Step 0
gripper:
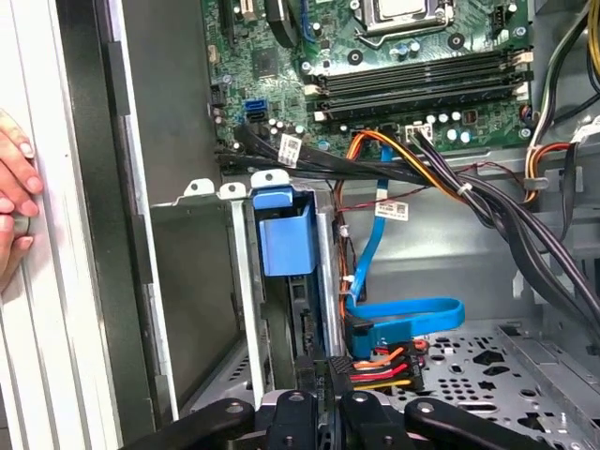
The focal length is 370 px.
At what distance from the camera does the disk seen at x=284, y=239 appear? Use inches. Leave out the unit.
6.6
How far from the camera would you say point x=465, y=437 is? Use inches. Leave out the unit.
3.7
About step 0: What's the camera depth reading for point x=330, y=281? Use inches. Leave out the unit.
7.0
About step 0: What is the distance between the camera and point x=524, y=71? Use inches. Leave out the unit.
10.1
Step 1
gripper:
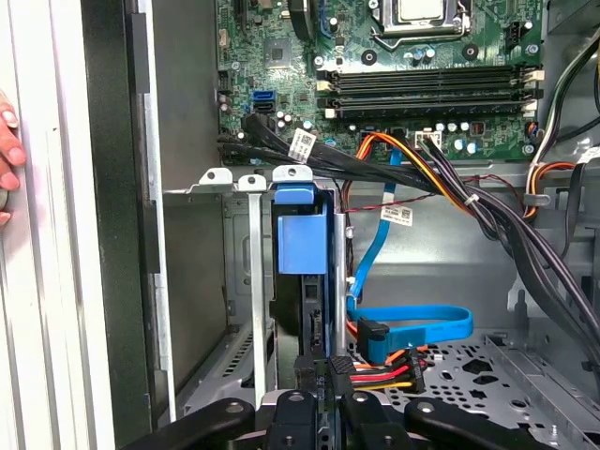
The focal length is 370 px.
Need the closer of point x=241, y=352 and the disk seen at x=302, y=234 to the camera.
disk seen at x=302, y=234
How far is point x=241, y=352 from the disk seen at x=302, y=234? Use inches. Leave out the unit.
5.7
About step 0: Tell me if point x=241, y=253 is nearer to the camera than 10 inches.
Yes.
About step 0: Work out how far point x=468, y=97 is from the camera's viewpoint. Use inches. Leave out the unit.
10.3
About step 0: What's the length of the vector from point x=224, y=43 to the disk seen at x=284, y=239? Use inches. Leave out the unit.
8.5
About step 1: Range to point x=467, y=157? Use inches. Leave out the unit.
11.2
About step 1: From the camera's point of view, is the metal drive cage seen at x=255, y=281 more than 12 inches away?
No.
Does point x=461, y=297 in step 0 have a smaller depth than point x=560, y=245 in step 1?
No.
